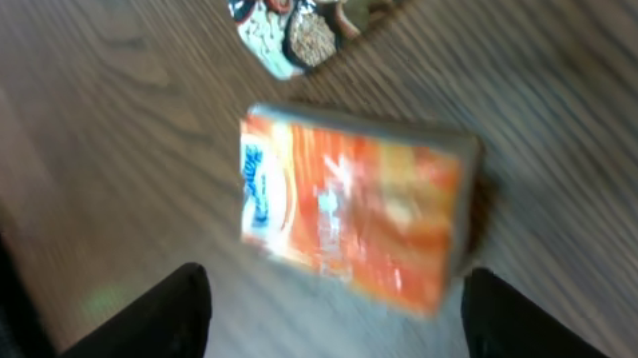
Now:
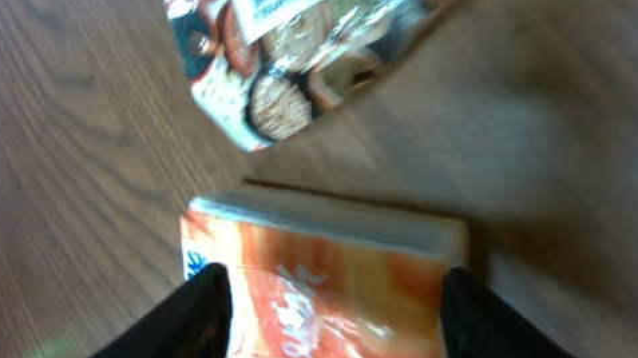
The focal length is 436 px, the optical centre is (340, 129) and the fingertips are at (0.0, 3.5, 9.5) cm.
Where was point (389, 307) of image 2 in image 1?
[414, 189]
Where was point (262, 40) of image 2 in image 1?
out of view
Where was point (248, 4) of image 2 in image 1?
out of view
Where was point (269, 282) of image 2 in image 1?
[314, 171]
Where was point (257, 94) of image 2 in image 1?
[292, 27]
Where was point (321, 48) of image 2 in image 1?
out of view
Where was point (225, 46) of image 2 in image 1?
out of view
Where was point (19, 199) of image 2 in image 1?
[77, 155]
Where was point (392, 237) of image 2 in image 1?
[417, 137]
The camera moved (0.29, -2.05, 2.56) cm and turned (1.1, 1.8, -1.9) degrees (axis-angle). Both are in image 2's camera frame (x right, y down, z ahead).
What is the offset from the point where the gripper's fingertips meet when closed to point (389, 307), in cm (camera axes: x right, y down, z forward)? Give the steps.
Match in image 1: (414, 189)
Lens distortion: small
With the camera's turn undone = (414, 189) rotated by (-1.1, -1.8, 1.9) degrees = (398, 199)
Shift in y = 199 − 307 = -108 px
Pixels from centre = 199 − 129 = 70 px
Depth = (focal length × move down − pixels from centre × move ahead) / shift = (436 × (-2.05) − 70 × 2.56) / (-108) = (-893.8 − 179.2) / (-108) = -1073 / (-108) = 9.9 cm
Right of the camera = (x − centre x) × depth / focal length = (389 − 340) × 9.9 / 436 = 1.1 cm
Down from the camera = (y − centre y) × depth / focal length = (307 − 129) × 9.9 / 436 = 4.0 cm
Offset = (right, down, depth) − fingertips = (1.1, 4.0, 9.9) − (0.0, 3.5, 9.5) = (1.1, 0.5, 0.4) cm
Between the fingers? yes
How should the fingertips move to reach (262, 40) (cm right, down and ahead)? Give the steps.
Match in image 1: out of view, so can't triangulate
Depth ≈ 10.2 cm
Right of the camera = (x − centre x) × depth / focal length = (262 − 340) × 10.2 / 436 = -1.8 cm
Down from the camera = (y − centre y) × depth / focal length = (40 − 129) × 10.2 / 436 = -2.1 cm
Offset = (right, down, depth) − fingertips = (-1.8, -2.1, 10.2) − (0.0, 3.5, 9.5) = (-1.8, -5.6, 0.7) cm
Between the fingers? no
